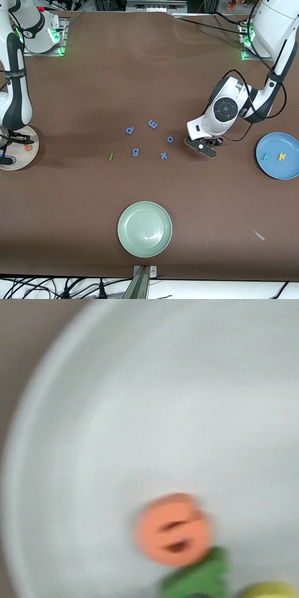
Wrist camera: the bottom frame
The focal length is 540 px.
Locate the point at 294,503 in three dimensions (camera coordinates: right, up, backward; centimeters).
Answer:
(5.4, -2.0, -19.4)

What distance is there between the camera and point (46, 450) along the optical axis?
0.178 metres

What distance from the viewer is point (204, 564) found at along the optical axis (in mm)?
198

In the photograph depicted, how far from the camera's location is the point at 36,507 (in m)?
0.183

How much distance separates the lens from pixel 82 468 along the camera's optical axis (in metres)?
0.188

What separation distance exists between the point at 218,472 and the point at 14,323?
8.2cm

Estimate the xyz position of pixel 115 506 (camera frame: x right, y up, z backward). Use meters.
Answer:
(-0.012, -0.021, -0.195)

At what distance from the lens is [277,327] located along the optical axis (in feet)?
0.563

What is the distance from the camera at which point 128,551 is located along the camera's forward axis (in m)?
0.202

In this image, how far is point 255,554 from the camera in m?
0.202

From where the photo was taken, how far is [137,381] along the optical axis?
179 millimetres

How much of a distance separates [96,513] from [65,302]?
0.231 feet

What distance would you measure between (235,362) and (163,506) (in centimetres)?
5.6

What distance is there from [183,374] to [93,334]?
34 mm

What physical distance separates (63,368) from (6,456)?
5.1 centimetres

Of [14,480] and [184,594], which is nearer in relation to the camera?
[14,480]

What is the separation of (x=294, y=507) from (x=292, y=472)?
1.4cm

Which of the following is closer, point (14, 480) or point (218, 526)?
point (14, 480)

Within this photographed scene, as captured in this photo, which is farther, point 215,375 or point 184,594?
point 184,594

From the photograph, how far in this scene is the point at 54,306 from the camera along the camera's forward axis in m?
0.180

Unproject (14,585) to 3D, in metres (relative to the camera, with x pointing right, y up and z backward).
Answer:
(-0.051, -0.053, -0.216)
